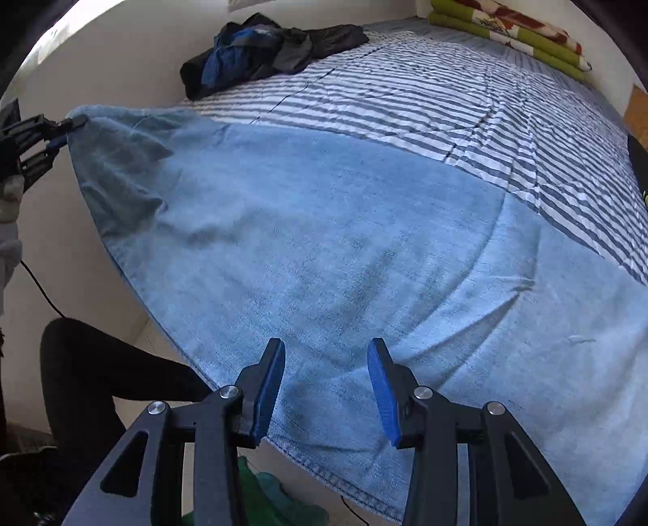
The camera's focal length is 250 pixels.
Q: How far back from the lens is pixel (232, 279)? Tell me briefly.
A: Roughly 169 mm.
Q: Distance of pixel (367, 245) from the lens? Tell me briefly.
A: 152 mm from the camera.
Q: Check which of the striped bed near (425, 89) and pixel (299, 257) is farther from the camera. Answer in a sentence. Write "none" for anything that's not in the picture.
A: That's the striped bed near (425, 89).
